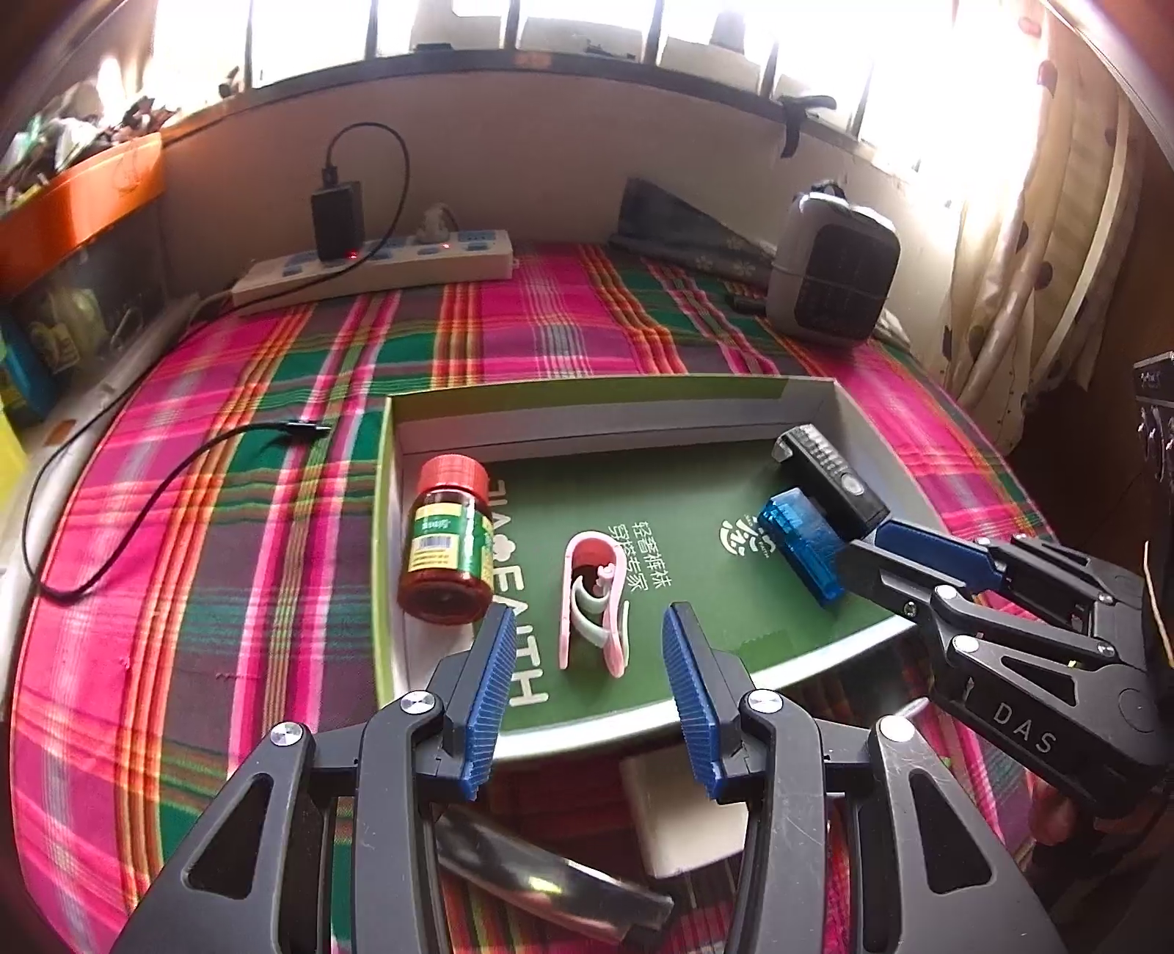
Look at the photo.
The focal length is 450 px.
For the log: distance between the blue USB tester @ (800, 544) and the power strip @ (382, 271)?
Straight line: 0.355 m.
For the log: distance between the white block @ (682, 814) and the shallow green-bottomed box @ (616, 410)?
Straight line: 0.170 m.
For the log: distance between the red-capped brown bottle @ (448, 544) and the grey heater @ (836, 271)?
Straight line: 0.355 m.
